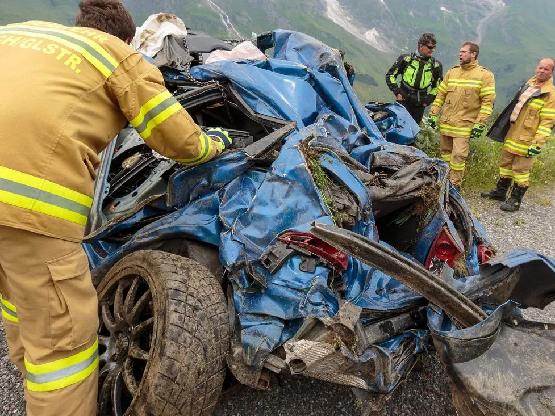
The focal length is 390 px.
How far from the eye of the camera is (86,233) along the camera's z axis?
2879 millimetres

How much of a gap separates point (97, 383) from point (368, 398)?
50.4 inches

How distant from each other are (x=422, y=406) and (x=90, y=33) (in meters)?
2.56

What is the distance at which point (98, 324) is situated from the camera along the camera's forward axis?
68.7 inches

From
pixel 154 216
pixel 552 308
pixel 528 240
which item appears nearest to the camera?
pixel 154 216

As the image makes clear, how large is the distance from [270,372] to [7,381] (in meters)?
1.65

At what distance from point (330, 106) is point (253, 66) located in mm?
730

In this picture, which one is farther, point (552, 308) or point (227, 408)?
point (552, 308)

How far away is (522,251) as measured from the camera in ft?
6.06

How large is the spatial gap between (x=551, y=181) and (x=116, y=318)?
788 cm

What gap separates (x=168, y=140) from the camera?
6.06ft

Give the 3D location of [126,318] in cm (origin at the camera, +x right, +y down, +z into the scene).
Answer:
(-78, 57, 198)

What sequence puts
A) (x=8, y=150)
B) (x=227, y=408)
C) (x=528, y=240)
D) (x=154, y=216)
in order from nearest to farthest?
(x=8, y=150) → (x=227, y=408) → (x=154, y=216) → (x=528, y=240)

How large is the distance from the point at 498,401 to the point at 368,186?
4.34 ft

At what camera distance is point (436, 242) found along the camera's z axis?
2486 millimetres

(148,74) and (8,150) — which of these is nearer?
(8,150)

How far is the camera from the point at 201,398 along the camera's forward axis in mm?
1629

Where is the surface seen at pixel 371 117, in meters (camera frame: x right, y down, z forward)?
(1.00, -0.97, 4.27)

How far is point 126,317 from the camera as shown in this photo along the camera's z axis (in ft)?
6.48

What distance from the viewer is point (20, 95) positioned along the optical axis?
1428mm

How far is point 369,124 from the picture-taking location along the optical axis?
3.46 m

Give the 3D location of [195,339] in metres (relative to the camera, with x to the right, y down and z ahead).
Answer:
(-0.35, 0.56, 1.64)

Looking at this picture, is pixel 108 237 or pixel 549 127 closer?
pixel 108 237
